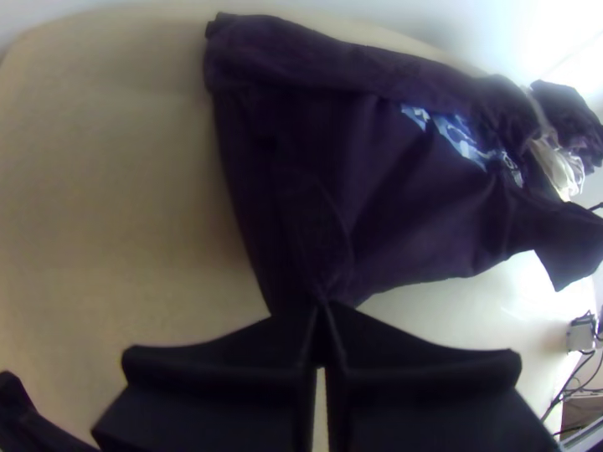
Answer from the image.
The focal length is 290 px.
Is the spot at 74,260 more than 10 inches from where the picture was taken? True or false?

false

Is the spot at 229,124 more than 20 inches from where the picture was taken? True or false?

false

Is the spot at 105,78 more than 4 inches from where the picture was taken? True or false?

true

